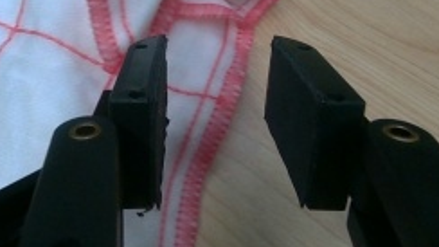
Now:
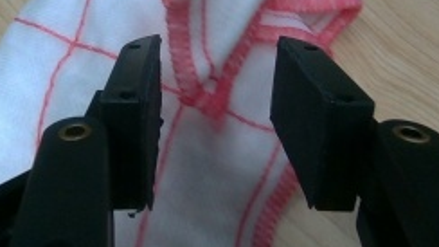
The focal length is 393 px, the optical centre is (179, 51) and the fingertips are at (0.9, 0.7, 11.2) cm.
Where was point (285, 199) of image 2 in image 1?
[210, 156]
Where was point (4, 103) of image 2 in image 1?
out of view
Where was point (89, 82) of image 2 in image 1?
[27, 61]
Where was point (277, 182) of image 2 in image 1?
[200, 140]
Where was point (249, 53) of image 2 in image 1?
[171, 27]
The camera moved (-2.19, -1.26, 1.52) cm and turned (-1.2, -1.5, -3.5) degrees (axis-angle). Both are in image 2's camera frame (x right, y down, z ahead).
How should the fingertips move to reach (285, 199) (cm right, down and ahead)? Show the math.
In image 1: (210, 156)
Lens distortion: small
Corrected for the turn = (210, 156) rotated by (1.2, 1.5, 3.5) degrees = (214, 149)
Disparity in x = 214 - 285 = -71 px
Pixels from centre = 214 - 179 = 35 px
Depth = (focal length * move right - pixels from centre * move ahead) / disparity = (393 * (-2.19) - 35 * 1.52) / (-71) = (-860.67 - 53.2) / (-71) = -913.87 / (-71) = 12.9 cm
Right of the camera = (x - centre x) * depth / focal length = (285 - 179) * 12.9 / 393 = 3.5 cm
Down from the camera = (y - centre y) * depth / focal length = (199 - 51) * 12.9 / 393 = 4.9 cm
From the fingertips = (right, down, depth) - fingertips = (3.5, 4.9, 12.9) - (0.9, 0.7, 11.2) = (2.6, 4.2, 1.7) cm
Between the fingers? no
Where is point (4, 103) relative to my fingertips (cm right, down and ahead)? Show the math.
In image 1: out of view, so can't triangulate
Depth: about 12.7 cm
Right of the camera = (x - centre x) * depth / focal length = (4 - 179) * 12.7 / 393 = -5.7 cm
Down from the camera = (y - centre y) * depth / focal length = (103 - 51) * 12.7 / 393 = 1.7 cm
From the fingertips = (right, down, depth) - fingertips = (-5.7, 1.7, 12.7) - (0.9, 0.7, 11.2) = (-6.6, 1.0, 1.5) cm
Between the fingers? no
